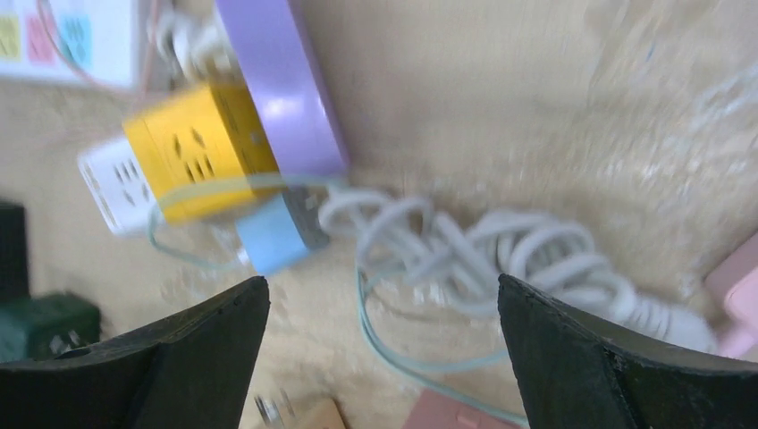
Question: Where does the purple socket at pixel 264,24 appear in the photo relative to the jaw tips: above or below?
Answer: Above.

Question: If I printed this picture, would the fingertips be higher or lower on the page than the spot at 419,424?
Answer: Higher.

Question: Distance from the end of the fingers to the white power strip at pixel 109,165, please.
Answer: About 7 inches.

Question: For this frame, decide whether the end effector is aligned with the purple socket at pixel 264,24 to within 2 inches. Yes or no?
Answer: No.

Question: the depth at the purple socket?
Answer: About 7 inches.

